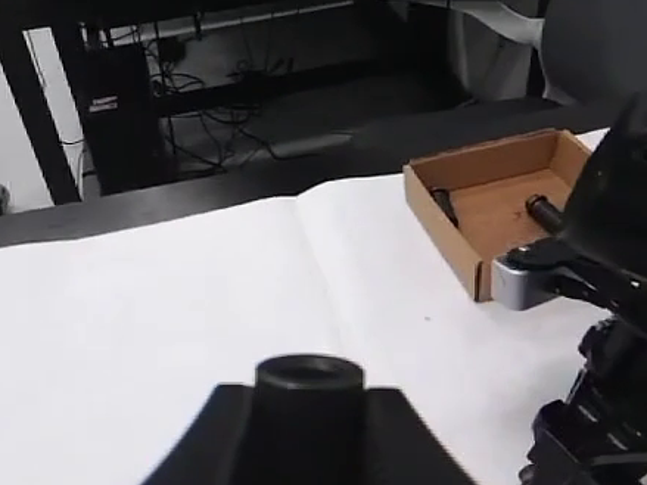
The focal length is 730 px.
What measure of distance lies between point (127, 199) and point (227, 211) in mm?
109

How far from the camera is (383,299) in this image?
0.569 meters

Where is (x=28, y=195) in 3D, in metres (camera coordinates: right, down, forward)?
(-0.854, -0.137, 2.092)

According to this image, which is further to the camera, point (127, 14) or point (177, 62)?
point (177, 62)

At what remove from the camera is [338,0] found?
291.0 cm

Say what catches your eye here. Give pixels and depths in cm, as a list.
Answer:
- box [447, 224]: 58.2 cm

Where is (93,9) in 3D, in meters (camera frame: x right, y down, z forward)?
(-0.416, -0.422, 1.313)

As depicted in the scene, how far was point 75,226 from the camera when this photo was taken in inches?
26.91

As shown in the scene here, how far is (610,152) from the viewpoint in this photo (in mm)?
284

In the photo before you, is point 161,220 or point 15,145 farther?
point 15,145

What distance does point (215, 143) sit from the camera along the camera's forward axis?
220.0cm

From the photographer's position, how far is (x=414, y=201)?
64.3 cm

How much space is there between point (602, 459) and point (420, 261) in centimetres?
28.2

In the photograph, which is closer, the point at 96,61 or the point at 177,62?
the point at 96,61

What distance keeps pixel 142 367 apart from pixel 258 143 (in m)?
1.699

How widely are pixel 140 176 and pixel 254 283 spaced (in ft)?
4.104

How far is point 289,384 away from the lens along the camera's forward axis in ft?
0.349

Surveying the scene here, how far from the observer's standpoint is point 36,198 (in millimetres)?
2073
